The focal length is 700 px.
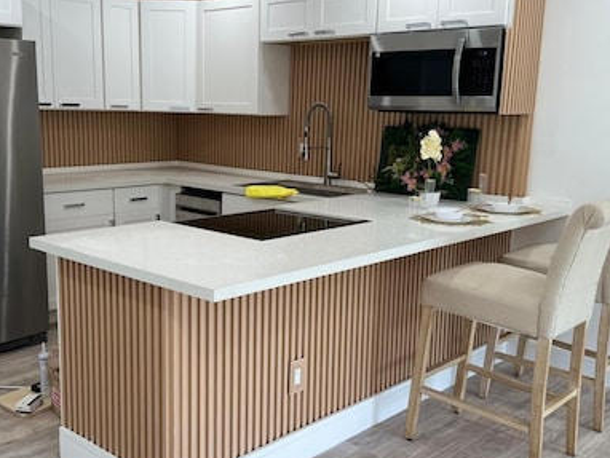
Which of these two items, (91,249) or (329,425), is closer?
(91,249)

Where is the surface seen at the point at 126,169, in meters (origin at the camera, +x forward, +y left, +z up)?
(5.38, 1.38, 0.46)

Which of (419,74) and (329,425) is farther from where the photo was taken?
(419,74)

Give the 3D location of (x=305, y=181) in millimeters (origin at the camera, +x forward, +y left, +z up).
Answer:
(4848, -1, 327)

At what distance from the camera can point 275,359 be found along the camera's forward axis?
2683 millimetres

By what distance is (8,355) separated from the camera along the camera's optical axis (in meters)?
3.90

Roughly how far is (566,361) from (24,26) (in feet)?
12.3

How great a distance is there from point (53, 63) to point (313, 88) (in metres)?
1.71

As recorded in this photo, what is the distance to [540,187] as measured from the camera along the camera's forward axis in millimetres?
3939

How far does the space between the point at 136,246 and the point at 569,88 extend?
8.21ft

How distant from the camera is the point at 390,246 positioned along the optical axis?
8.69 feet

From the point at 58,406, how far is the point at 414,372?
1.60m

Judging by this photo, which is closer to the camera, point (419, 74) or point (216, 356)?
point (216, 356)

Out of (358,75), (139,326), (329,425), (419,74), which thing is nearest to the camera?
(139,326)

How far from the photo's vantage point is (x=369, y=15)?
398 centimetres

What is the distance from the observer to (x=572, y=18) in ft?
12.3

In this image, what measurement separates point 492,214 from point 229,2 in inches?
92.1

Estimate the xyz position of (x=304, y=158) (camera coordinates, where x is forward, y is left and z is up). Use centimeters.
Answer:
(488, 1, 48)

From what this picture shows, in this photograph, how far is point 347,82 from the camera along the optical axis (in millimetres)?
4563

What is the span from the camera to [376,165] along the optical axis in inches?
177

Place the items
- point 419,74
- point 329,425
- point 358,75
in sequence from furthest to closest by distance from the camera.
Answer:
point 358,75, point 419,74, point 329,425

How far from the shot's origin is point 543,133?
3.89 metres

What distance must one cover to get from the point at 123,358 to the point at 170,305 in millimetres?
361
